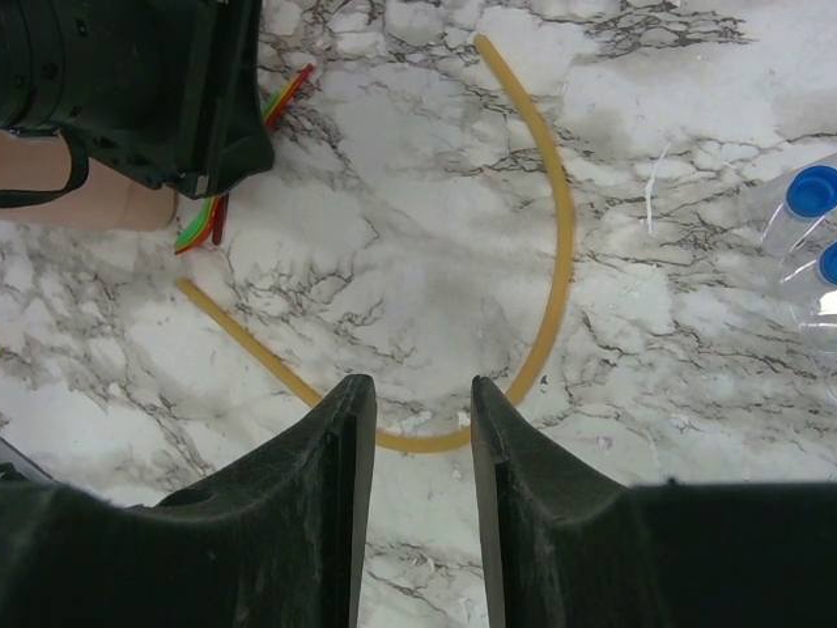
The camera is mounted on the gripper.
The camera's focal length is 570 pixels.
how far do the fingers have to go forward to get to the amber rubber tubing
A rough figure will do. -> Depth-wise, along the approach, the amber rubber tubing lies in front of the fingers by 0.06 m.
